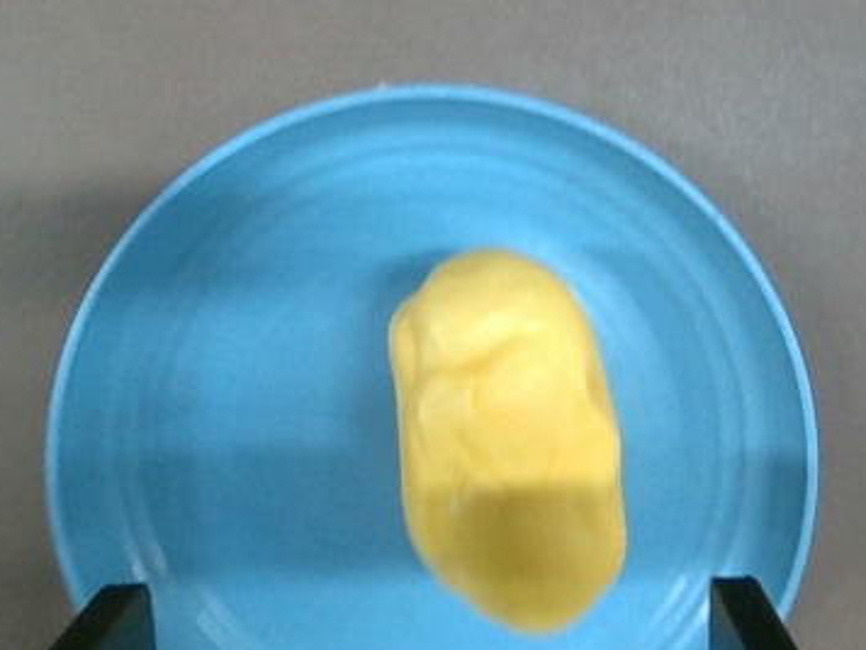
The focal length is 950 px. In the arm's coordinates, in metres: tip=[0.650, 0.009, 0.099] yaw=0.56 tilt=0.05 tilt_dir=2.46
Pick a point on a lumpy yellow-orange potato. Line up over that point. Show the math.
Lumpy yellow-orange potato: pixel (509, 436)
Spot straight below the gripper: (448, 507)
Error right in the picture ≈ 0.014 m
Error up in the picture ≈ 0.016 m
Picture right, in the arm's axes = (cos(yaw), sin(yaw)) = (cos(0.56), sin(0.56)) = (0.847, 0.531)
Picture up, in the arm's axes = (-sin(yaw), cos(yaw)) = (-0.531, 0.847)
Move = error right × picture right + error up × picture up = 0.014 × (0.847, 0.531) + 0.016 × (-0.531, 0.847) = (0.003, 0.021) m
Target = tip + move = (0.650, 0.009) + (0.003, 0.021) = (0.653, 0.030) m
Length of the move = √(0.003² + 0.021²) = 0.021 m
Lined up already (within 0.02 m)? 0.021 ≥ 0.02, so no
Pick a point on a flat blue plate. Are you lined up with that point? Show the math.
Flat blue plate: pixel (222, 400)
Spot straight below the gripper: (448, 507)
Error right in the picture ≈ -0.063 m
Error up in the picture ≈ 0.016 m
Picture right, in the arm's axes = (cos(yaw), sin(yaw)) = (cos(0.56), sin(0.56)) = (0.847, 0.531)
Picture up, in the arm's axes = (-sin(yaw), cos(yaw)) = (-0.531, 0.847)
Move = error right × picture right + error up × picture up = -0.063 × (0.847, 0.531) + 0.016 × (-0.531, 0.847) = (-0.062, -0.020) m
Target = tip + move = (0.650, 0.009) + (-0.062, -0.020) = (0.588, -0.011) m
Length of the move = √((-0.062)² + (-0.020)²) = 0.065 m
Lined up (within 0.02 m)? 0.065 ≥ 0.02, so no
